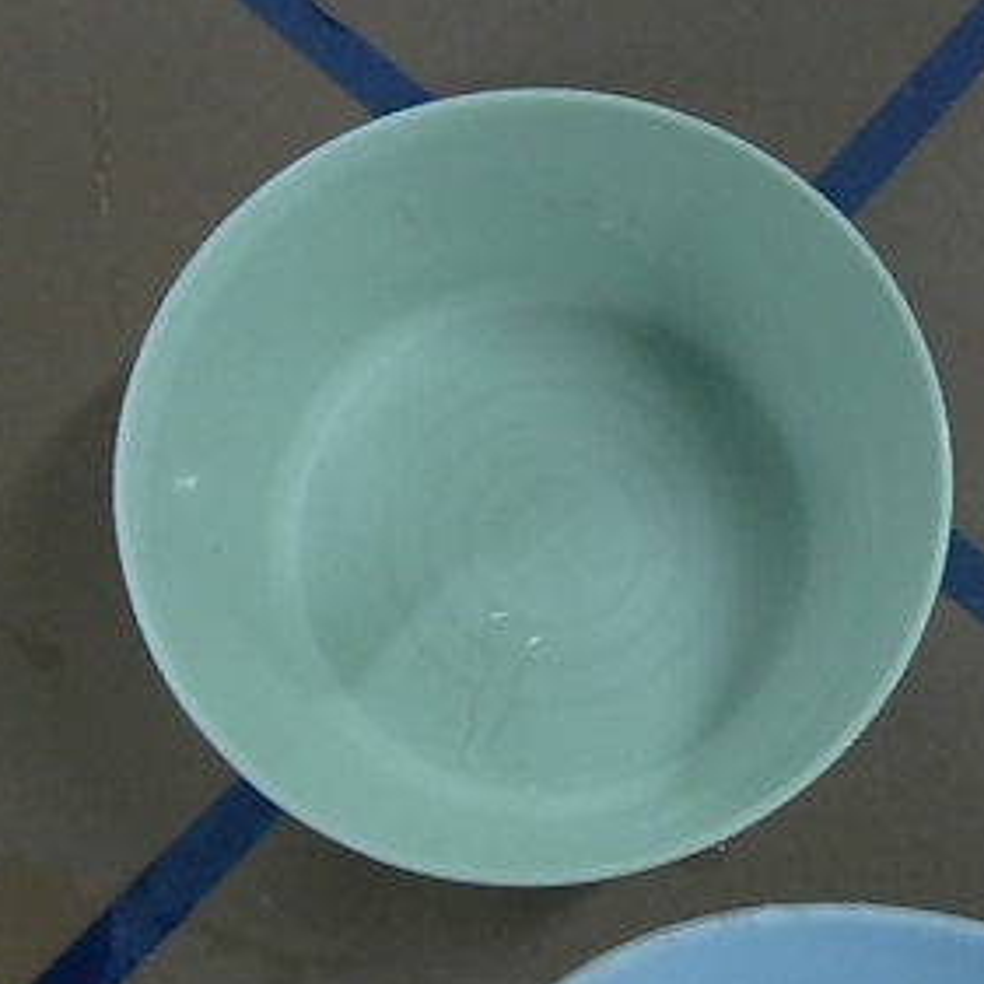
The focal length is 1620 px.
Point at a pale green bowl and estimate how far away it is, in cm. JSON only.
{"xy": [537, 460], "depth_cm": 27.5}
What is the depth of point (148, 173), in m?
0.292
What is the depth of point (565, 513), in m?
0.273
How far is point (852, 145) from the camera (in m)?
0.296
